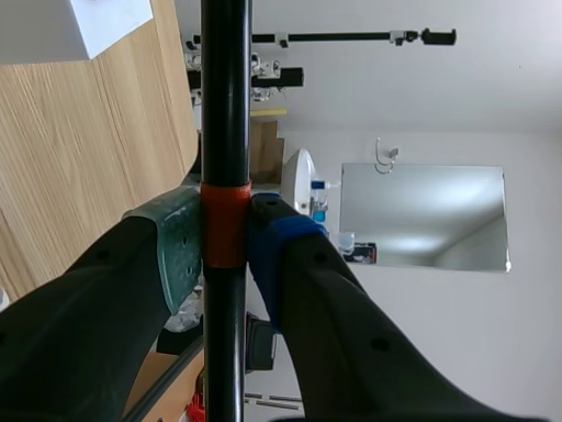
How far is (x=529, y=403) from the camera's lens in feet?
7.349

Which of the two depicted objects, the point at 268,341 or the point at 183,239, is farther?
the point at 268,341

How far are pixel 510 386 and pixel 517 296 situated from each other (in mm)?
462

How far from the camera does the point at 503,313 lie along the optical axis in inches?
92.34

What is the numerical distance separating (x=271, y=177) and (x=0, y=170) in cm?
234.7

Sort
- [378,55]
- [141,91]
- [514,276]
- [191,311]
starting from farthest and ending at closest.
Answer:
1. [514,276]
2. [191,311]
3. [378,55]
4. [141,91]

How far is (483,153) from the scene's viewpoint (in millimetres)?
2533

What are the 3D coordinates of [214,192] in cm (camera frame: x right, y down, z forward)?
(-1.7, -0.5, 11.0)

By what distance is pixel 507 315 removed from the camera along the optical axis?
7.676ft

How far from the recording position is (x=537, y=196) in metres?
2.434

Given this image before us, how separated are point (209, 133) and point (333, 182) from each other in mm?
2596

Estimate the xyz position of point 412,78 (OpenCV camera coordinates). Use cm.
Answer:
(64.1, -64.9, 210.2)

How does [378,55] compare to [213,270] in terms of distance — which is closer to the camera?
[213,270]

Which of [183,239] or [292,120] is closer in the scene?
[183,239]

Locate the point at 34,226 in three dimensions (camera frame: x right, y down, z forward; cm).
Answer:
(-20.3, 1.3, 34.4)

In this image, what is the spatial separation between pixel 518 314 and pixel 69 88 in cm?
252.3

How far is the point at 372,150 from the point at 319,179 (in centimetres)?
37.1

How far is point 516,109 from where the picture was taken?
7.443ft

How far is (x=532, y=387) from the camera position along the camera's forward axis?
2.251 m

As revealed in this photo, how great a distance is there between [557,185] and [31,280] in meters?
2.723

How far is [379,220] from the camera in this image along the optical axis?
260.2cm

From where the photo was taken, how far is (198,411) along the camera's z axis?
696 millimetres

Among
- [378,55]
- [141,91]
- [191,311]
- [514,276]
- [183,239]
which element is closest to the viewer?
[183,239]
